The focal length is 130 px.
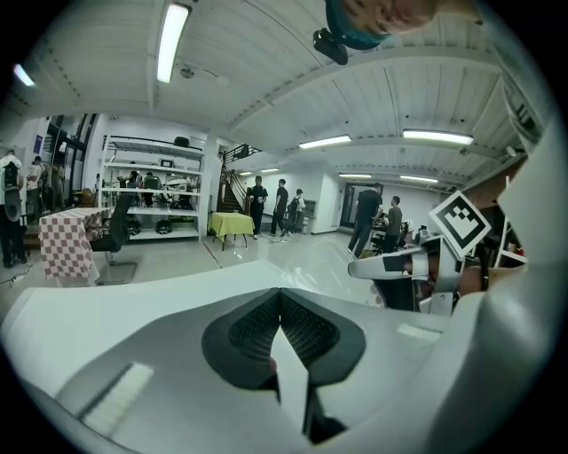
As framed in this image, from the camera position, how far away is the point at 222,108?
2.194 meters

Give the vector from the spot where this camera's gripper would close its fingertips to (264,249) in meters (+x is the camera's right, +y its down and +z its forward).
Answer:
(-0.360, 0.523, 2.766)

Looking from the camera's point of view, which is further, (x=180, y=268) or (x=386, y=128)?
(x=386, y=128)

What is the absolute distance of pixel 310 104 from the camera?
6.289 feet

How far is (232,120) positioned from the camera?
267.0cm

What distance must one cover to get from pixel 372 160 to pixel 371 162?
0.146 m

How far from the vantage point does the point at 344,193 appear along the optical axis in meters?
5.857

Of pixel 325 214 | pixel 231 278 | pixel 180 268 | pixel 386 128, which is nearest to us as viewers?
pixel 231 278

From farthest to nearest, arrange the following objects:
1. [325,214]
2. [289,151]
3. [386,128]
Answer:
[325,214] → [289,151] → [386,128]

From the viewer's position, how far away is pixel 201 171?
9.020 feet

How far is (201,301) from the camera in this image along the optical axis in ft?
0.835

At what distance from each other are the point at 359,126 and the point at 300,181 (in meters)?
3.226

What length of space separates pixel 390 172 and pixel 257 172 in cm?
547.7

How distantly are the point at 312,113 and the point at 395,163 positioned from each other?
3.290 metres

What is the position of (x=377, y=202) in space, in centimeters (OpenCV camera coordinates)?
(203.1, -43.4, 240.4)

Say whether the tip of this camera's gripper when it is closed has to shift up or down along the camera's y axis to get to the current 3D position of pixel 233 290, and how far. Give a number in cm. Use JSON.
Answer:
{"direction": "down", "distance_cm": 12.3}

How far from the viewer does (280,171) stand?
589.7 centimetres

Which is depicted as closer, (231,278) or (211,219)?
(231,278)

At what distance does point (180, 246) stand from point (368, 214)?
3.892m

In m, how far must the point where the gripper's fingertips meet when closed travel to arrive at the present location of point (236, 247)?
2.804

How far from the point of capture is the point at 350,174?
4580 millimetres

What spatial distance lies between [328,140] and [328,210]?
11.030 ft

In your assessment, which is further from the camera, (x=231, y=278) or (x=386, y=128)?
(x=386, y=128)

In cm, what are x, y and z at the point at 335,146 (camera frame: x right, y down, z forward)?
(147.5, -206.5, 314.9)

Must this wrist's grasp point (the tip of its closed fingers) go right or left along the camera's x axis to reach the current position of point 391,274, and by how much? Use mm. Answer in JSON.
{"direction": "right", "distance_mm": 131}

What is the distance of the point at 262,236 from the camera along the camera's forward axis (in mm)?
3828

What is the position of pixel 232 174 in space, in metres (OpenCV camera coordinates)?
(-2.239, -2.302, 5.832)
